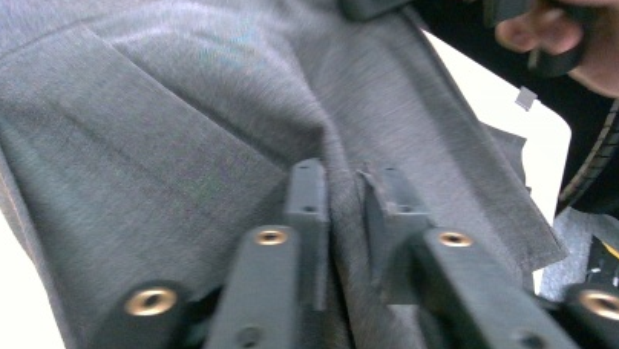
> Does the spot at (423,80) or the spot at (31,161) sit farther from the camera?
the spot at (423,80)
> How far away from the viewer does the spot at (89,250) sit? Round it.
12 cm
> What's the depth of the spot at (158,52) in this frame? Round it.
16 cm
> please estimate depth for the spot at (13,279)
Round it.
15 cm
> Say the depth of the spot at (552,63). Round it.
17 cm
